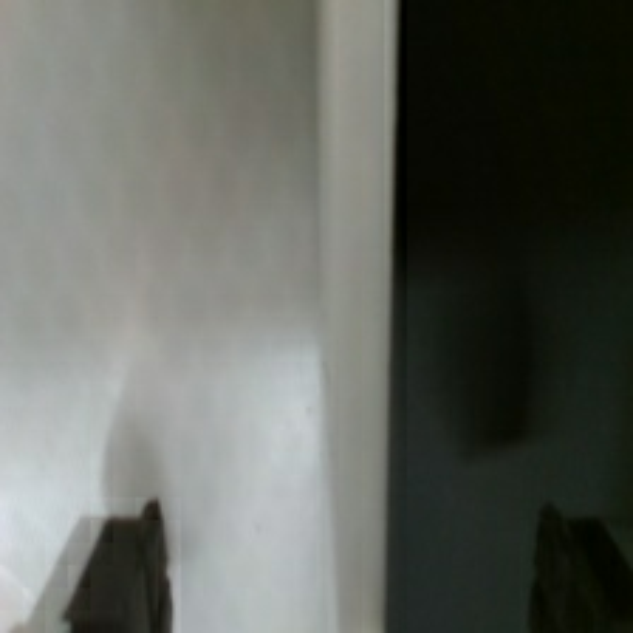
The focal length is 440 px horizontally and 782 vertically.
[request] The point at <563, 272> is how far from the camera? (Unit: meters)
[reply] 0.087 m
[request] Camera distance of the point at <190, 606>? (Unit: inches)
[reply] 3.6 in
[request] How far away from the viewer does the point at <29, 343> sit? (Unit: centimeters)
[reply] 7.7 cm
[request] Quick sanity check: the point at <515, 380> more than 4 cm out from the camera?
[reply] yes
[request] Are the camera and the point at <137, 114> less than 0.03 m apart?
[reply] no
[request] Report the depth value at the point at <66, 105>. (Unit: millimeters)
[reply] 69 mm
